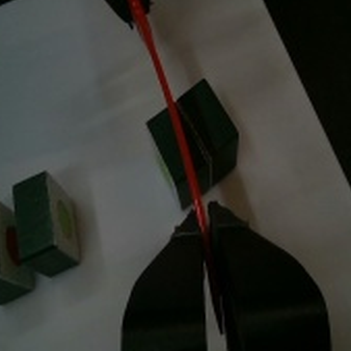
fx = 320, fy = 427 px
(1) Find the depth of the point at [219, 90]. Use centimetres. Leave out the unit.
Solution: 22.5
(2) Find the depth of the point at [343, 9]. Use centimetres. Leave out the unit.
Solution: 23.0
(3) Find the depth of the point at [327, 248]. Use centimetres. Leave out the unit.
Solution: 18.2
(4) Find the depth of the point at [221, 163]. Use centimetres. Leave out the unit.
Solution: 18.3
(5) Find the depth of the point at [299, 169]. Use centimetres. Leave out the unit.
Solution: 19.9
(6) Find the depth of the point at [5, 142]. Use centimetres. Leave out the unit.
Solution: 24.2
